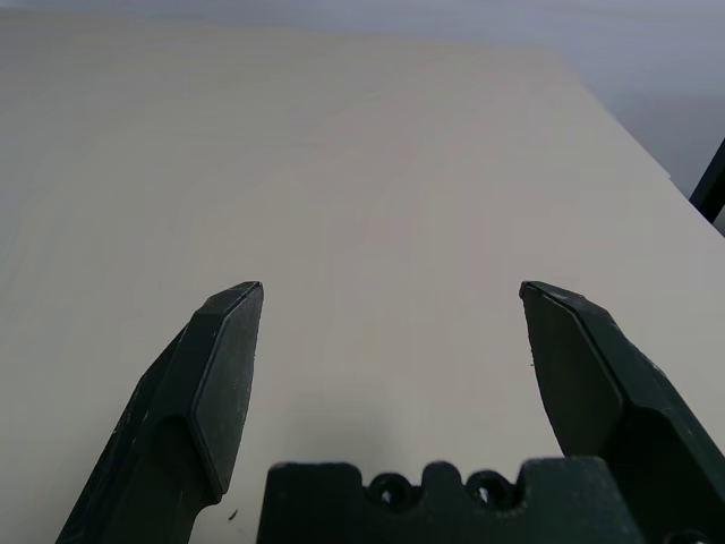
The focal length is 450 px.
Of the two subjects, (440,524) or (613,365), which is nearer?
(440,524)

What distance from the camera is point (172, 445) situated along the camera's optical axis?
0.074 meters

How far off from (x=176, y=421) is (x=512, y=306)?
0.679ft

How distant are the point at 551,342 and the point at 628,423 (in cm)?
3.1

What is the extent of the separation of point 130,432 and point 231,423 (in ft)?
0.088

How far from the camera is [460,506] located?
5.8 cm

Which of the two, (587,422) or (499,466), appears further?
(499,466)

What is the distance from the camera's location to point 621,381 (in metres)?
0.079

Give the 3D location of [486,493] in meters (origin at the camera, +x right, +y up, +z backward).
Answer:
(0.018, -0.030, -0.062)

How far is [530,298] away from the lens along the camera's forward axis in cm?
11.8

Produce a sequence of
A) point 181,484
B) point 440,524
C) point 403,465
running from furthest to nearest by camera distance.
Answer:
point 403,465, point 181,484, point 440,524

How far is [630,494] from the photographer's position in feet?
0.262

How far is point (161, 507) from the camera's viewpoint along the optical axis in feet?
0.232

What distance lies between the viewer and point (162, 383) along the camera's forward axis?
3.06 inches

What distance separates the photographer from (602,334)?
0.298 ft

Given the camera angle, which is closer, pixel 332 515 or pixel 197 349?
pixel 332 515

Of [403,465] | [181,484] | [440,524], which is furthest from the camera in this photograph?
[403,465]

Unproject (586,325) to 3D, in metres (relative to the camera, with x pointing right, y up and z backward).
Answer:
(0.048, -0.011, -0.094)

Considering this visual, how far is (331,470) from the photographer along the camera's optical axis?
0.060 m

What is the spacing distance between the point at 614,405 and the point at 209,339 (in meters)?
0.077

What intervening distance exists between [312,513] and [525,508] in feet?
0.090

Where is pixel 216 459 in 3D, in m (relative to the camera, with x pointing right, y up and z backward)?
(-0.026, -0.034, -0.083)

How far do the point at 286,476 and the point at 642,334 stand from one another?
23.4 centimetres
